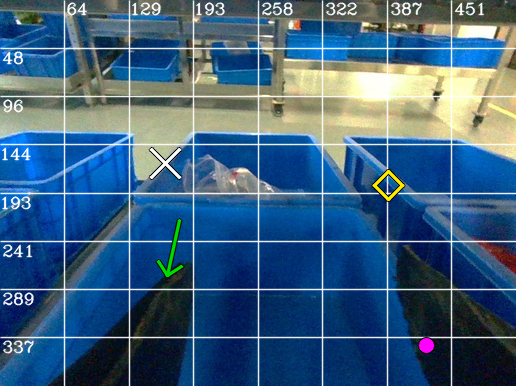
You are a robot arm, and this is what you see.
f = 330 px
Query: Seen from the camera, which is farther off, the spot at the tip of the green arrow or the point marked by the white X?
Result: The point marked by the white X
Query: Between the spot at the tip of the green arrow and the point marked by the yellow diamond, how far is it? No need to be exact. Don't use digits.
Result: Fifty-nine centimetres
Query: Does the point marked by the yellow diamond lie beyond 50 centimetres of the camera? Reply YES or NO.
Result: YES
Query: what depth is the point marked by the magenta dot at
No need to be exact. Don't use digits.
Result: Eight centimetres
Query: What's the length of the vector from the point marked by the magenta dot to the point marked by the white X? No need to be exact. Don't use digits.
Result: Sixty-three centimetres
